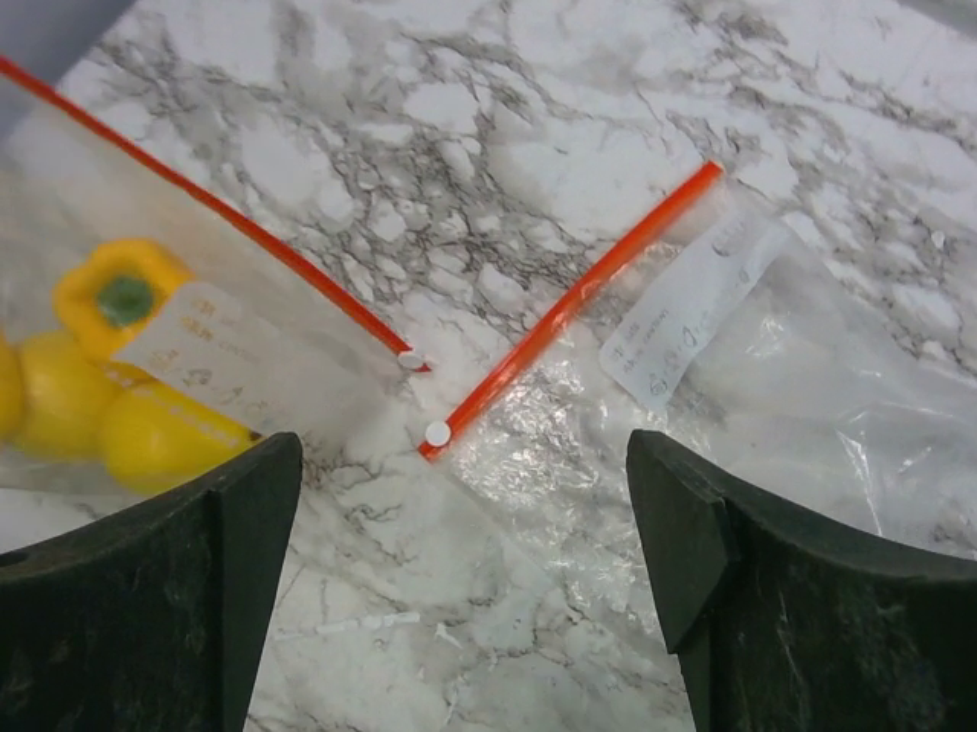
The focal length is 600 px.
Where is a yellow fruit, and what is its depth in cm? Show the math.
Location: (69, 392)
Opposite edges: (64, 459), (70, 335)
Size in the image = sqrt((70 - 64)^2 + (459 - 335)^2) = 124 px
True size: about 6.9 cm
Distance from the camera = focal length * true size / size in the image = 600 * 6.9 / 124 = 33.4 cm
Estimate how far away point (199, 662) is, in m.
0.10
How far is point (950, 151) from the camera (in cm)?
39.1
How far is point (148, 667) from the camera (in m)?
0.08
